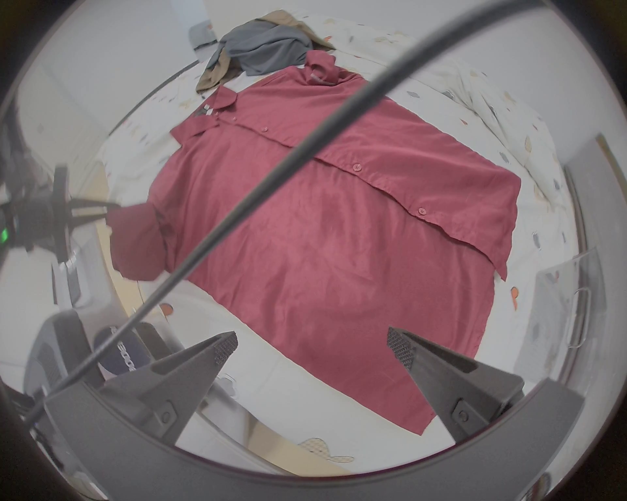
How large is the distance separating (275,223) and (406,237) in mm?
164

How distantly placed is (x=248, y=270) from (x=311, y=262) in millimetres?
74

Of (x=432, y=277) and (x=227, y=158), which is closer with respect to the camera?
(x=432, y=277)

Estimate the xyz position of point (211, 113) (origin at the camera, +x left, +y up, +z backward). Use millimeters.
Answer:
(232, 314, -282)

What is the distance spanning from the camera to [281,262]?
192mm

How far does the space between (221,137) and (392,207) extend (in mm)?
319

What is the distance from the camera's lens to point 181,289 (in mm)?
195

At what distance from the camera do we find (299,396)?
6.23 inches

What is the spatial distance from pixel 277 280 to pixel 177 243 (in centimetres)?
15.2

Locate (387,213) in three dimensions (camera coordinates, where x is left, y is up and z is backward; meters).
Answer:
(-0.095, 0.047, -0.202)

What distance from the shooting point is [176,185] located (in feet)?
0.71

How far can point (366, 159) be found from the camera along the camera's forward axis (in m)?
0.22

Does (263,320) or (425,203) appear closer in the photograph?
(263,320)

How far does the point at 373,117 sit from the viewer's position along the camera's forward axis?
248 millimetres

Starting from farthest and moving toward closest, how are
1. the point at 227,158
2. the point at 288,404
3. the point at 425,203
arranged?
the point at 227,158
the point at 425,203
the point at 288,404

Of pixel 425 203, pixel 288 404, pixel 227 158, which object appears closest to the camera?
pixel 288 404

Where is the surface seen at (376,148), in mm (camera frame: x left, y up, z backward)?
(-94, 152, -221)

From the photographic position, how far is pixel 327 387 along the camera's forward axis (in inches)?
6.26

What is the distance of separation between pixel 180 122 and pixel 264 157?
33.4 cm

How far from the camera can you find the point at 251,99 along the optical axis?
286 millimetres

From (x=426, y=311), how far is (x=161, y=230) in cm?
36.1

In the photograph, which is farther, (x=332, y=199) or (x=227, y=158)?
(x=227, y=158)

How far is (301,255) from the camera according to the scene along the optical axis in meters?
0.19
